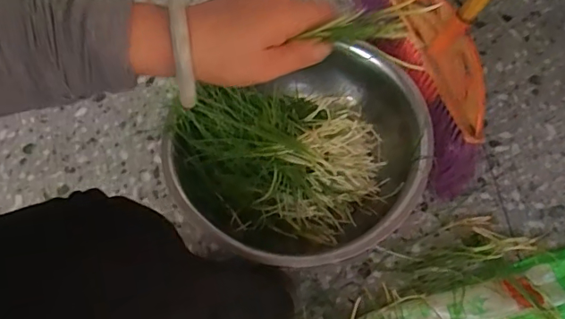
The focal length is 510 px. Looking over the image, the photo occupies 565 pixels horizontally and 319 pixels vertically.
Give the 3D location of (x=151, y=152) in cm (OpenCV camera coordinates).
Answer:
(-20.0, -1.0, 77.9)

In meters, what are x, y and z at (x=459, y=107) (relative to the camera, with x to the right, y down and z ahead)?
(0.231, -0.067, 0.663)

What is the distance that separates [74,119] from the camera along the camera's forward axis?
31.78 inches

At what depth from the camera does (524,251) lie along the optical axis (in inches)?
26.16

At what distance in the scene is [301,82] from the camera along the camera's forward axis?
766 millimetres

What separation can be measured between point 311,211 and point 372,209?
85 mm

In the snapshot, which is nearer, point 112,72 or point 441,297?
point 112,72

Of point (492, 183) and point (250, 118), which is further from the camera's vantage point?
point (492, 183)

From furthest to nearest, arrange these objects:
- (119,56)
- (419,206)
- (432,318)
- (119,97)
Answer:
(119,97), (419,206), (432,318), (119,56)

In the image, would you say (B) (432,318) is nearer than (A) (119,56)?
No

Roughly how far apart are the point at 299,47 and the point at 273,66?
0.023 m

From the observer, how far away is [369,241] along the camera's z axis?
595 mm

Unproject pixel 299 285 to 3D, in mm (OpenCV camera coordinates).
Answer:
(22, 168, 682)

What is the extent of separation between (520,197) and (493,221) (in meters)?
0.056

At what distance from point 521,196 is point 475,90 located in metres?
0.175

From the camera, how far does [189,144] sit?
661 mm

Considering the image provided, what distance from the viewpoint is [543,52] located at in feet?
2.662

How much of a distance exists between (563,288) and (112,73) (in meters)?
0.593

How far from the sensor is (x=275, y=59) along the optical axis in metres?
0.339

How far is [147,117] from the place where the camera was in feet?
2.657

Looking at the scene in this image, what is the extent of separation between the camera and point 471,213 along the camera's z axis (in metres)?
0.701

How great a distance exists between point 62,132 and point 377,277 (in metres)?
0.527

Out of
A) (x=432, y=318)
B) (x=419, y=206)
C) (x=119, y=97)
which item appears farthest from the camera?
(x=119, y=97)
